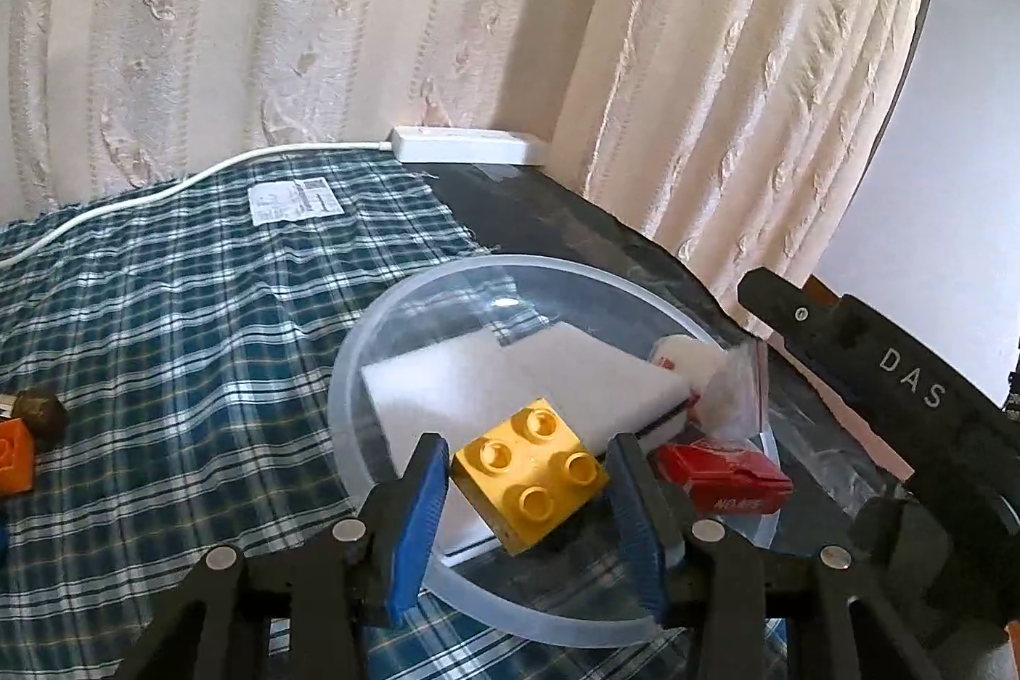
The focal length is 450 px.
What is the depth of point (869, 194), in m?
1.801
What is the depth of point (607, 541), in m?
0.186
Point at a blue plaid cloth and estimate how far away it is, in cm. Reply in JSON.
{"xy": [186, 331], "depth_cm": 20.9}
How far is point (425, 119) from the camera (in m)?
0.459
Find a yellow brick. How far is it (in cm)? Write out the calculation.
Position in the image: (529, 472)
Endpoints: (492, 428), (563, 520)
Size in the image = √((563 - 492)² + (520 - 428)²) = 116 px
True size ≈ 3.1 cm
Distance = focal length · true size / size in the image = 450 · 3.1 / 116 = 12.0 cm
